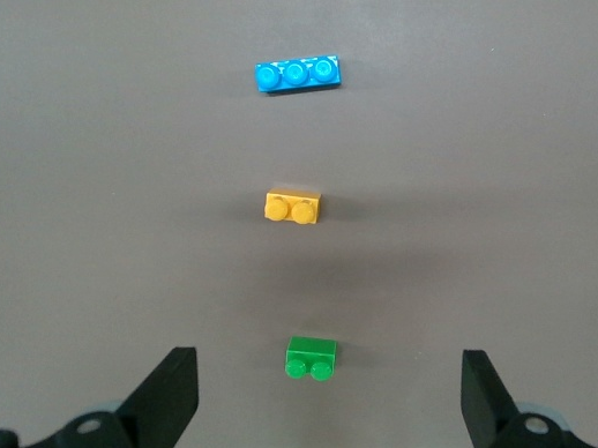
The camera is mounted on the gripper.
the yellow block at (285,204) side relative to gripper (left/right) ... left
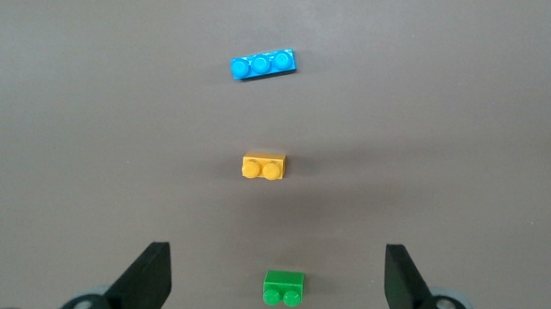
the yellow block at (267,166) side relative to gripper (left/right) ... left
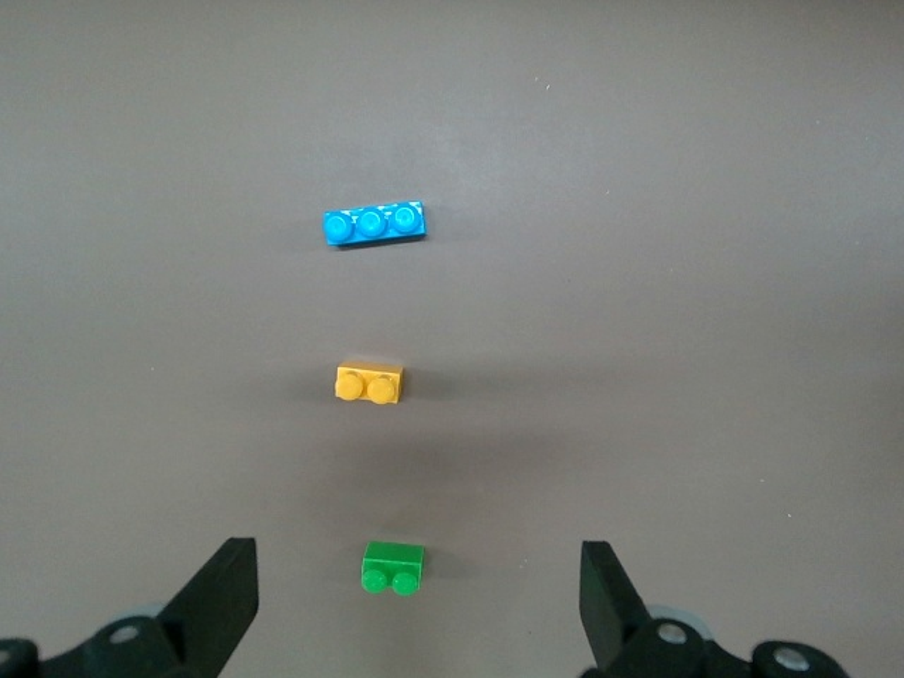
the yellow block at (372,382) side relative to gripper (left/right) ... left
